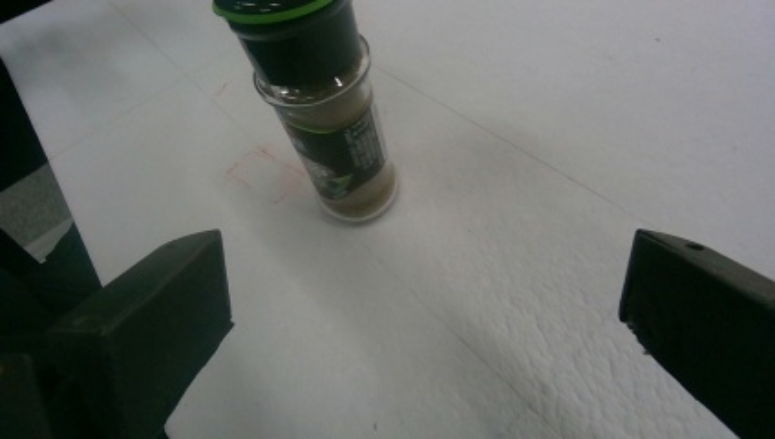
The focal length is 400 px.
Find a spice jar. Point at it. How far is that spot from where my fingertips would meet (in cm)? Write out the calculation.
Where the fingertips would meet: at (418, 242), depth ≈ 11.2 cm
Spice jar: at (306, 46), depth ≈ 11.5 cm
Forward = object depth - fingertip depth = 11.5 - 11.2 = 0.3 cm
Right of the fingertips ≈ -3.2 cm
Down from the fingertips ≈ -5.6 cm
Distance = √(forward² + right² + down²) = √(0.3² + (-3.2)² + (-5.6)²) = 6.5 cm
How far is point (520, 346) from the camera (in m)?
0.150
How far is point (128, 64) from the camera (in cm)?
31.5
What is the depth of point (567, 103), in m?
0.215
